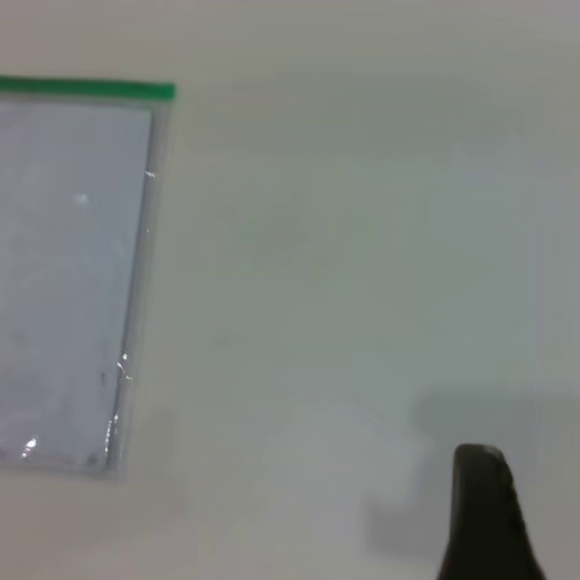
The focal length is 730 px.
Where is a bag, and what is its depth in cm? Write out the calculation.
Location: (50, 267)
Opposite edges: (35, 466), (58, 103)
Size in pixels = sqrt((58 - 35)**2 + (466 - 103)**2) = 364 px
True size ~ 22.1 cm
Distance from the camera = focal length * true size / size in pixels = 730 * 22.1 / 364 = 44.3 cm
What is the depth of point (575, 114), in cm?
45.4
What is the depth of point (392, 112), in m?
0.457
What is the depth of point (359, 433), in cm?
41.6
